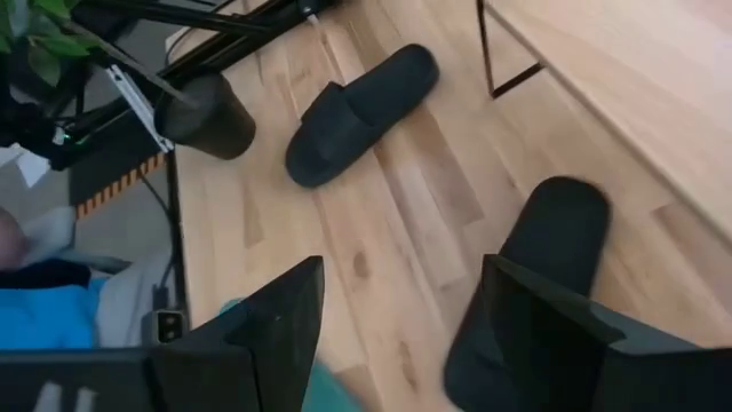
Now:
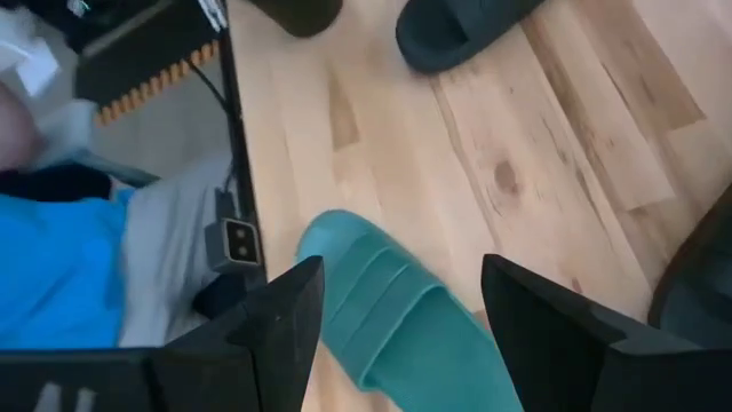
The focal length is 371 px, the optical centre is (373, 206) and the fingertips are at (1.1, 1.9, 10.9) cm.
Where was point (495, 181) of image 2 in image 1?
[353, 268]
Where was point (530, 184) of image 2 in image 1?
[376, 270]
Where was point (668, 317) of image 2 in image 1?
[453, 368]
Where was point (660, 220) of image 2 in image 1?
[458, 293]
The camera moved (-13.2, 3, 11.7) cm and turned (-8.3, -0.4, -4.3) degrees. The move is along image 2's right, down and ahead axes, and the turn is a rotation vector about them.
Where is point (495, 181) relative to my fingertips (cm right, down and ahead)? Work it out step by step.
Match in image 1: (353, 268)
Lens distortion: small
Without the rotation = (353, 268) rotated by (8.3, 0.4, 4.3) degrees = (353, 212)
Disparity in x = 353 - 495 = -142 px
Pixels from centre = 353 - 373 = -20 px
Depth = (focal length * move right - pixels from centre * move ahead) / disparity = (371 * (-13.2) - (-20) * 11.7) / (-142) = (-4897.2 - (-234)) / (-142) = -4663.2 / (-142) = 32.8 cm
Right of the camera = (x - centre x) * depth / focal length = (495 - 373) * 32.8 / 371 = 10.8 cm
Down from the camera = (y - centre y) * depth / focal length = (181 - 206) * 32.8 / 371 = -2.2 cm
From the fingertips = (right, down, depth) - fingertips = (10.8, -2.2, 32.8) - (1.1, 1.9, 10.9) = (9.7, -4.1, 21.9) cm
Would closing now pinch that exact spot? no
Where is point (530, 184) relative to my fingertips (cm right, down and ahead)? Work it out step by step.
Match in image 1: (376, 270)
Lens distortion: small
Without the rotation = (376, 270) rotated by (8.3, 0.4, 4.3) degrees = (376, 216)
Disparity in x = 376 - 530 = -154 px
Pixels from centre = 376 - 373 = 3 px
Depth = (focal length * move right - pixels from centre * move ahead) / disparity = (371 * (-13.2) - 3 * 11.7) / (-154) = (-4897.2 - 35.1) / (-154) = -4932.3 / (-154) = 32.0 cm
Right of the camera = (x - centre x) * depth / focal length = (530 - 373) * 32.0 / 371 = 13.5 cm
Down from the camera = (y - centre y) * depth / focal length = (184 - 206) * 32.0 / 371 = -1.9 cm
From the fingertips = (right, down, depth) - fingertips = (13.5, -1.9, 32.0) - (1.1, 1.9, 10.9) = (12.4, -3.8, 21.1) cm
Would closing now pinch that exact spot? no
